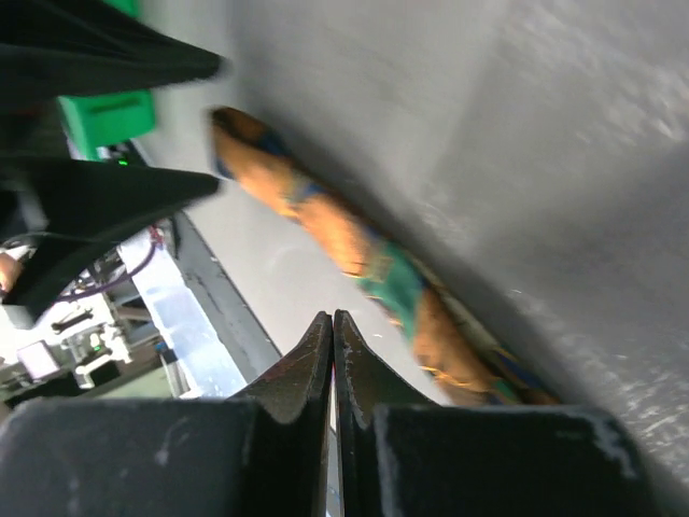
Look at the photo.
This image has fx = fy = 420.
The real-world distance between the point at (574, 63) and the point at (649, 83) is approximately 1.5cm.
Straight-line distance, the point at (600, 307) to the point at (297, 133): 13.5cm.
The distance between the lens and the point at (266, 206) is 24.1cm.
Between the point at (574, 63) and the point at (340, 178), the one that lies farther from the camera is the point at (340, 178).
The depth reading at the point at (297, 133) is 18.5cm.
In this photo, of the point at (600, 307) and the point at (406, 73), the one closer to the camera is the point at (600, 307).
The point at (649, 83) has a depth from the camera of 7.9cm.
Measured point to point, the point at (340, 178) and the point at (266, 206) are 8.2cm apart.
